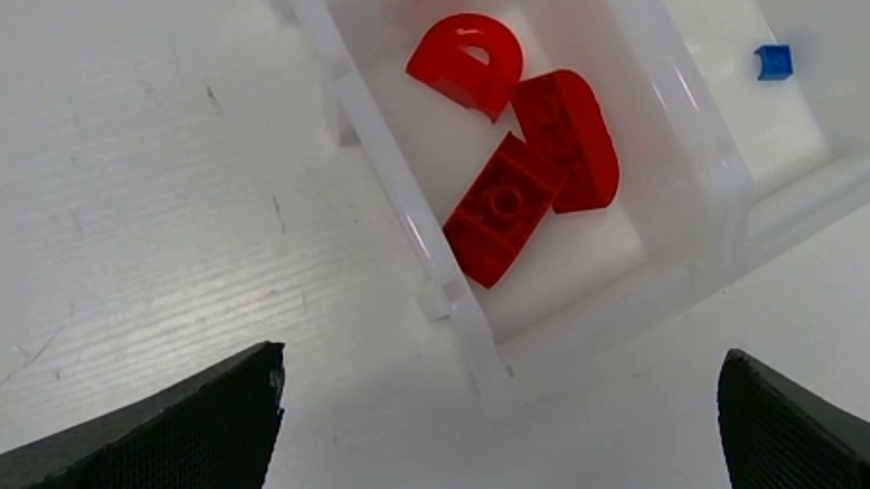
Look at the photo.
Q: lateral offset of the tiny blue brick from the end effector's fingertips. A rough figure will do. right 132 millimetres
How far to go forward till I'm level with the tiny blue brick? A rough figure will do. 255 millimetres
